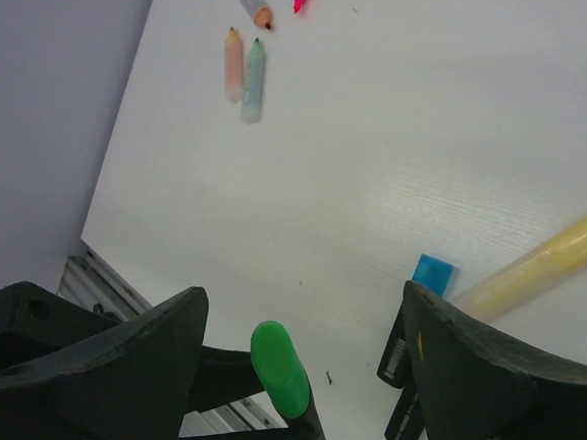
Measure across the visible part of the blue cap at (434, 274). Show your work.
Real size ≈ 2.6 cm
Edge pixels: (416, 267), (448, 281)
Size in the image = √((448 − 416)² + (281 − 267)²) = 35 px
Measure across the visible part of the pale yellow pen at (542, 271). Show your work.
Real size ≈ 2.6 cm
Edge pixels: (530, 251), (550, 285)
Size in the image = √((550 − 530)² + (285 − 251)²) = 39 px
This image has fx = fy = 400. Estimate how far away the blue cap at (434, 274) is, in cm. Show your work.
Depth = focal length × real size ÷ size in the image = 400 × 2.6 ÷ 35 = 29.7 cm
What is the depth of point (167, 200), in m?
0.55
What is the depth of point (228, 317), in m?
0.45
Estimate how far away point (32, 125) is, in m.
0.61
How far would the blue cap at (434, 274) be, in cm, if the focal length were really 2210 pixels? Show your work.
Depth = focal length × real size ÷ size in the image = 2210 × 2.6 ÷ 35 = 164.2 cm
